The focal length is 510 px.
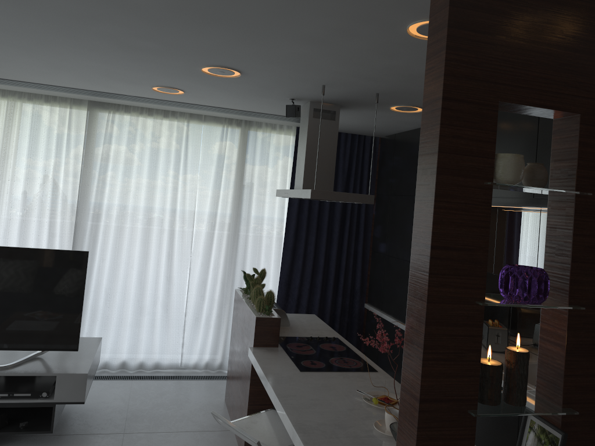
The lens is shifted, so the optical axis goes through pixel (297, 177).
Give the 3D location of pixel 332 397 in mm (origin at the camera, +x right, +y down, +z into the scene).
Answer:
(185, 1162, 2706)

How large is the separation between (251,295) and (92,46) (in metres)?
1.96

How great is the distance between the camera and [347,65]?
9.38 ft

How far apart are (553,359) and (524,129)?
7.00 ft

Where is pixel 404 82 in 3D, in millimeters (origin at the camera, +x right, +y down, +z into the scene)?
(654, -576, 3129)

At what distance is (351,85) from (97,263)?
3119 mm

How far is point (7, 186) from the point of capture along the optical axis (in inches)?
188

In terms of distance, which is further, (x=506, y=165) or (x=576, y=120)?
(x=576, y=120)

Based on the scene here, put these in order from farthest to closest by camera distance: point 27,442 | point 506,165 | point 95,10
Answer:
point 27,442, point 95,10, point 506,165

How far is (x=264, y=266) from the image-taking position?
5331 millimetres

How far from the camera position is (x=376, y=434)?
2.31 m

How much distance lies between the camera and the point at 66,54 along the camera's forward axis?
3183 mm

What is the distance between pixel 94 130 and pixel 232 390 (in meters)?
2.70

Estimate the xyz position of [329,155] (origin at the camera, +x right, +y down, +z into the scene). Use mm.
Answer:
(249, -169, 3969)

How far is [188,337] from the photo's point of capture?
5.11 metres

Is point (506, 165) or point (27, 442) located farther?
point (27, 442)

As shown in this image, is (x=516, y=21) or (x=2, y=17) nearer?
(x=516, y=21)

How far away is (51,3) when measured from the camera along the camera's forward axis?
2.29 metres

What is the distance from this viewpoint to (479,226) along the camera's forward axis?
1.40 meters

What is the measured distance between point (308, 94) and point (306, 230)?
1991 millimetres

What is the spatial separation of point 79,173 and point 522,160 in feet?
14.5

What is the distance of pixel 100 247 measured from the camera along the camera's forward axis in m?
4.93

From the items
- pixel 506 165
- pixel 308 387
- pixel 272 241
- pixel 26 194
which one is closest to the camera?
pixel 506 165
